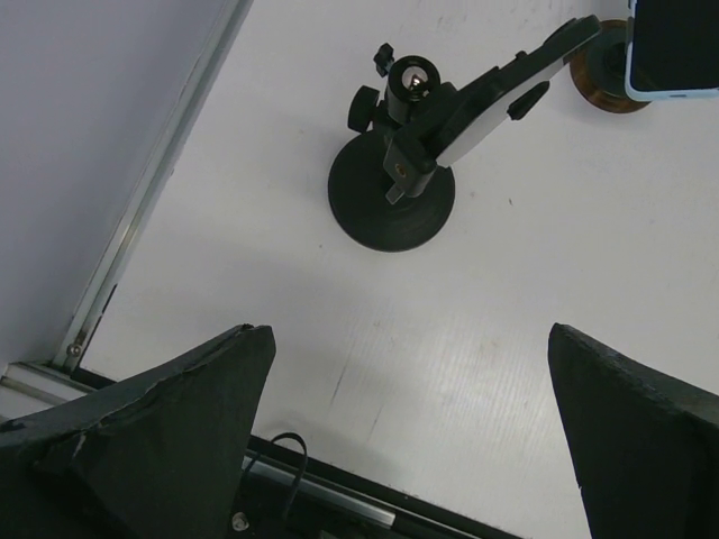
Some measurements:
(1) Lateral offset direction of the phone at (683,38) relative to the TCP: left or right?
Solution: right
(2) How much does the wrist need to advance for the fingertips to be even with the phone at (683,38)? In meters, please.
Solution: ~0.301 m
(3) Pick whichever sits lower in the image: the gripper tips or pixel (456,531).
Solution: pixel (456,531)
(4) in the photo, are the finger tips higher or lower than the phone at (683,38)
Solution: lower
